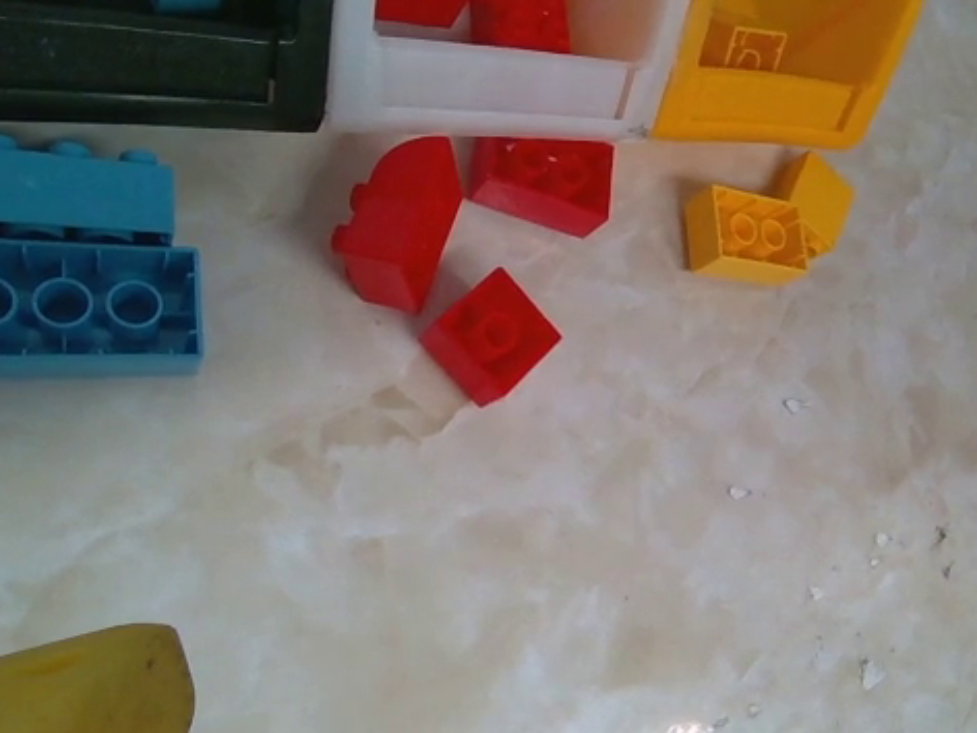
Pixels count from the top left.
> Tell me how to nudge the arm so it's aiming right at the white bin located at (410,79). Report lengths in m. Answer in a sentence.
Shift it 0.057 m to the left and 0.044 m up.
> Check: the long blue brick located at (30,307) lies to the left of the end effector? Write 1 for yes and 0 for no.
1
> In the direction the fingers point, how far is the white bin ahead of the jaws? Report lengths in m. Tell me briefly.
0.193 m.
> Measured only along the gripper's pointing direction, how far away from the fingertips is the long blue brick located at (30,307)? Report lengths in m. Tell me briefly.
0.120 m ahead.
